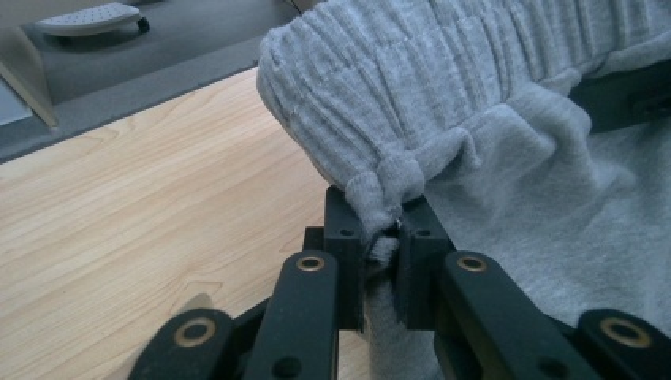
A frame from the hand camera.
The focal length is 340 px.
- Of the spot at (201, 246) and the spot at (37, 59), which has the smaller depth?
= spot at (201, 246)
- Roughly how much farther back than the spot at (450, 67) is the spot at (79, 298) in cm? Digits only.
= 10.0
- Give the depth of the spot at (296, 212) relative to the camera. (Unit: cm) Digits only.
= 22.5
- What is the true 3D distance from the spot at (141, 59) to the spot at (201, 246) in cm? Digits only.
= 154.7
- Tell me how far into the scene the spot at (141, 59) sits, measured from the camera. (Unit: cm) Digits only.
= 143.8
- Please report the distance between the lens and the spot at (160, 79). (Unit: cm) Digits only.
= 134.1
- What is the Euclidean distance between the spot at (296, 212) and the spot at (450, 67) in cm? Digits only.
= 15.2
